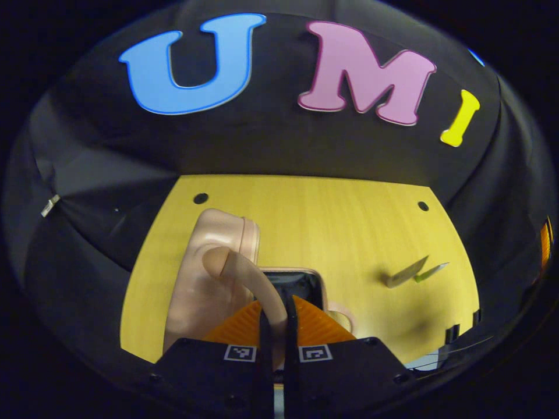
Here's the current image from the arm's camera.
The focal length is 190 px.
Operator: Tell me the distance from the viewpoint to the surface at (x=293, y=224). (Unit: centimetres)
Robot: About 50.1 centimetres
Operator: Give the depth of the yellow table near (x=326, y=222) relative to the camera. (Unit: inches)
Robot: About 20.1 inches
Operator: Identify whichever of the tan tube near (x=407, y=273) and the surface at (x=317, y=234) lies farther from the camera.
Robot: The surface at (x=317, y=234)
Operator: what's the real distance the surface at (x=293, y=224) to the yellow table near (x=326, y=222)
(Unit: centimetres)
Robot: About 9.7 centimetres
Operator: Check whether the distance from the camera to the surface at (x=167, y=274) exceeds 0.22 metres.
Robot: Yep
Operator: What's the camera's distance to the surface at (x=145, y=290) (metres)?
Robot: About 0.341 metres
